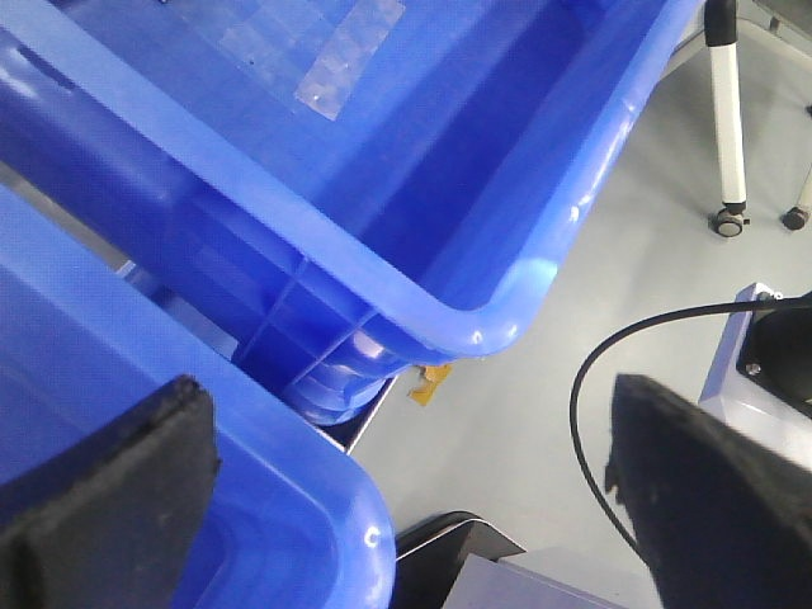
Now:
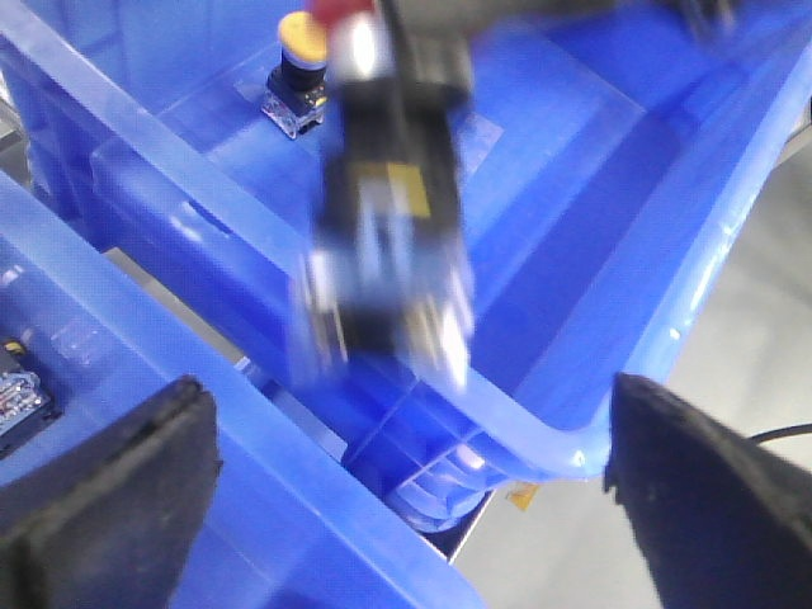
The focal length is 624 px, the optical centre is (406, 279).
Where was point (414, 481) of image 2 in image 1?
[309, 374]
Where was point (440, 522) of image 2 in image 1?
[338, 414]
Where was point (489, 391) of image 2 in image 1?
[384, 270]
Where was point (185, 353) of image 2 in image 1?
[19, 229]
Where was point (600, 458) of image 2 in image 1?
[499, 337]
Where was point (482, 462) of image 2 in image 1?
[380, 349]
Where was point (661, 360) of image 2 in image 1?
[561, 237]
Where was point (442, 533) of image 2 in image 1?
[340, 425]
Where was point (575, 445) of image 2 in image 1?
[473, 325]
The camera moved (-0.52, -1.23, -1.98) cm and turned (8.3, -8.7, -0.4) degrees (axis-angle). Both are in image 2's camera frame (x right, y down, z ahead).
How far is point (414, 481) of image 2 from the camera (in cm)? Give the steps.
In image 1: (309, 374)
Lens distortion: small
With the camera's turn undone = (309, 374) rotated by (-8.3, 8.7, 0.4) degrees = (402, 467)
Parallax in y = 467 - 481 = -14 px
Pixels from centre = 467 - 279 = 188 px
Depth = (focal length × move down - pixels from centre × move ahead) / parallax = (624 × (-1.23) - 188 × (-1.98)) / (-14) = (-767.52 - (-372.24)) / (-14) = -395.28 / (-14) = 28.2 cm
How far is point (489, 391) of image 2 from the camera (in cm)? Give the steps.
In image 1: (384, 270)
Lens distortion: small
With the camera's turn undone = (384, 270) rotated by (-8.3, 8.7, 0.4) degrees = (479, 361)
Parallax in y = 361 - 391 = -30 px
Pixels from centre = 361 - 279 = 82 px
Depth = (focal length × move down - pixels from centre × move ahead) / parallax = (624 × (-1.23) - 82 × (-1.98)) / (-30) = (-767.52 - (-162.36)) / (-30) = -605.16 / (-30) = 20.2 cm
